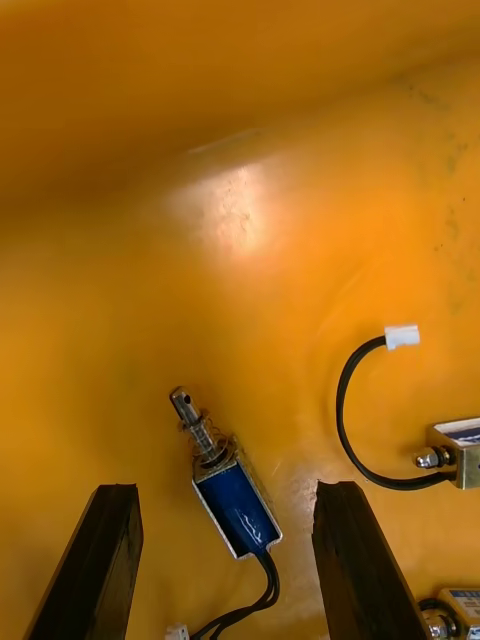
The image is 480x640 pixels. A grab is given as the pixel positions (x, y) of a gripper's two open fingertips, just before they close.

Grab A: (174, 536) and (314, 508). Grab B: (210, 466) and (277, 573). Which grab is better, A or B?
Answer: A

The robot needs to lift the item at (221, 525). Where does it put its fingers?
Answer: [[171, 520], [306, 482]]

